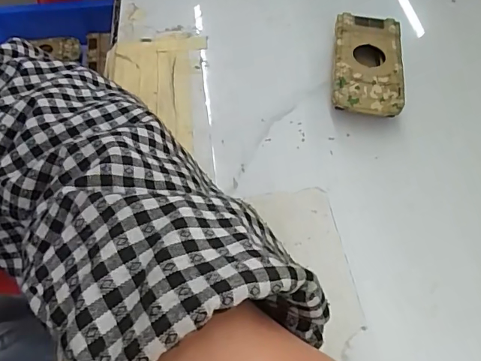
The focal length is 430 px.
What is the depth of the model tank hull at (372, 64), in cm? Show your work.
Endpoints: (368, 17), (368, 115)
Physical span ≈ 7.5 cm
Span in the image = 115 - 17 = 98 px
Depth = focal length × physical span / span in the image = 430 × 7.5 / 98 = 32.9 cm
